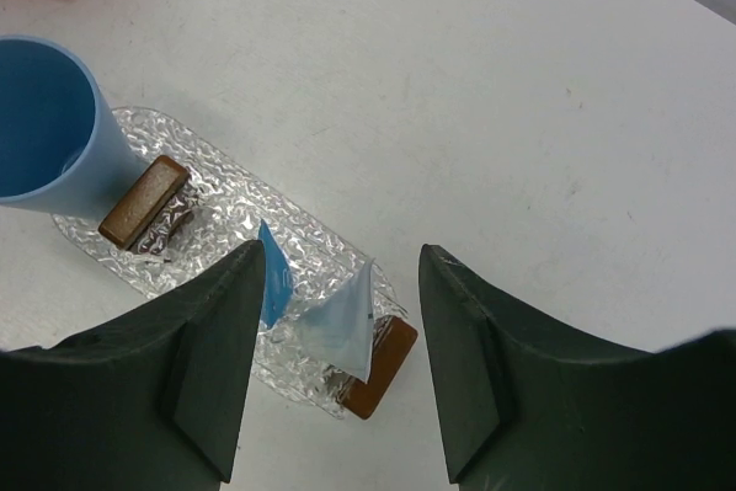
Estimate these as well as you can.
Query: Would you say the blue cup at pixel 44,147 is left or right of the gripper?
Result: left
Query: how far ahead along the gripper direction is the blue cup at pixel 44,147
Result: 15.1 cm
